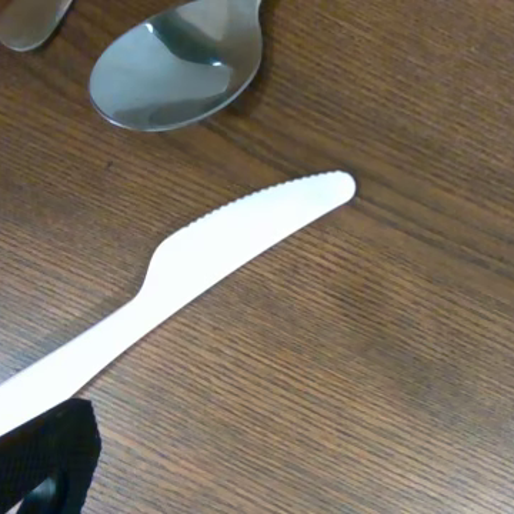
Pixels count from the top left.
Prompt: Moving sideways, through which edge could the spoon bowl at pixel (176, 72) leave the frame after the shorter trip: right or left?
Response: left

Prompt: If the robot shifts sideways to the camera's right, does it go away from or toward the spoon bowl at pixel (176, 72)?
Response: away from

